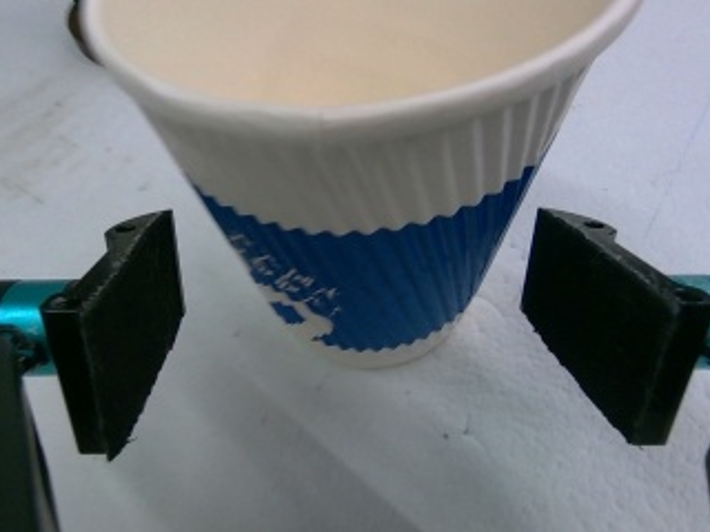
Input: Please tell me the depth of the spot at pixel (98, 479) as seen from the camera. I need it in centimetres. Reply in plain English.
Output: Looks like 11.6 centimetres.
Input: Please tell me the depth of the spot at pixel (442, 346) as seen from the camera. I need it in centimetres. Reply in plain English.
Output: Looks like 13.2 centimetres.
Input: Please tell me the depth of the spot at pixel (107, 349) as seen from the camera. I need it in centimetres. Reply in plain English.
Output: Looks like 7.2 centimetres.
